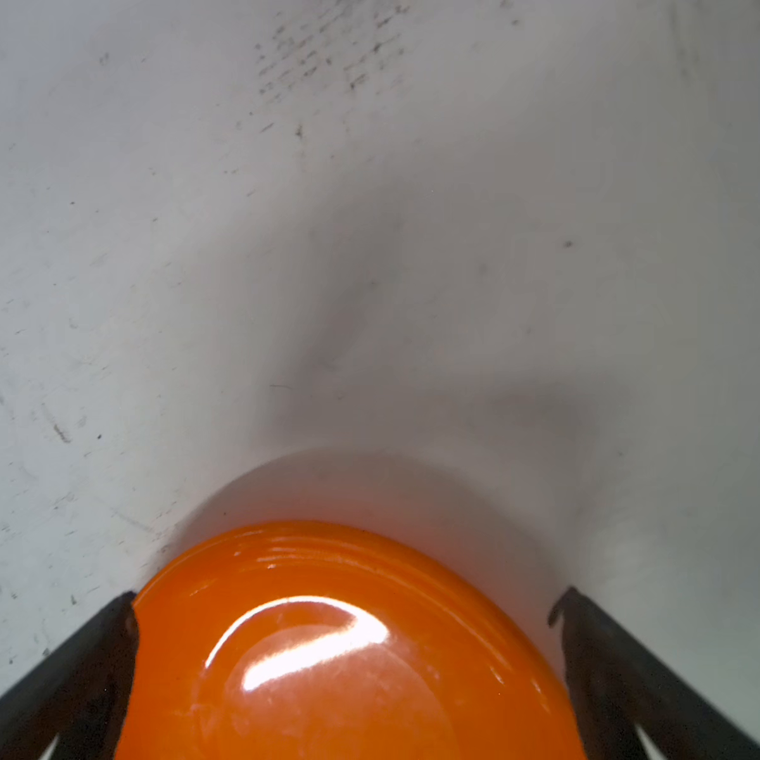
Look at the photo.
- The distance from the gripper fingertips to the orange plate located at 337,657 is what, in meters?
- 0.045 meters
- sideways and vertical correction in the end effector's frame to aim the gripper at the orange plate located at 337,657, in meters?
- 0.003 meters left; 0.041 meters down
